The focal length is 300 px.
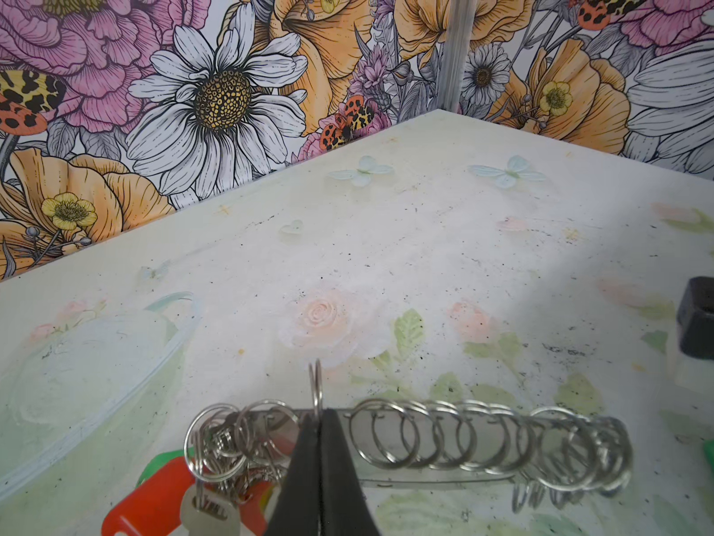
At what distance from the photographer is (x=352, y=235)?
0.419 meters

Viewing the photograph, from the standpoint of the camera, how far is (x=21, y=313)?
32.5cm

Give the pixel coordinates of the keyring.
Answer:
(438, 439)

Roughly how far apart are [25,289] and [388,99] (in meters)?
0.735

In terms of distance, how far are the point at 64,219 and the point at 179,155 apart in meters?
0.194

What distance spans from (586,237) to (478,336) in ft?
0.701

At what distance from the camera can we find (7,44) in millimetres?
296

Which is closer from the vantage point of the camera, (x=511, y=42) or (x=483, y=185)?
(x=483, y=185)

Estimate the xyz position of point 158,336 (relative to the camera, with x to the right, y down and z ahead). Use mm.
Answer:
(-215, 69, 303)

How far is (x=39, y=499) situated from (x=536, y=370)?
0.405 m

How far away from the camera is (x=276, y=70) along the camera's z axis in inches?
19.90

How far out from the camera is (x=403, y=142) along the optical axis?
631 millimetres

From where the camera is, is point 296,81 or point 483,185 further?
point 296,81

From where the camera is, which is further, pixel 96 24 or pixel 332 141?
pixel 332 141

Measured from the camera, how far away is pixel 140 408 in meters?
0.251

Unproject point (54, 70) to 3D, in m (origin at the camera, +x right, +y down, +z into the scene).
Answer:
(-0.385, -0.235, 0.330)

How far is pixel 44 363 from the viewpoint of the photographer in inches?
10.97

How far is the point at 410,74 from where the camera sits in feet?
2.324
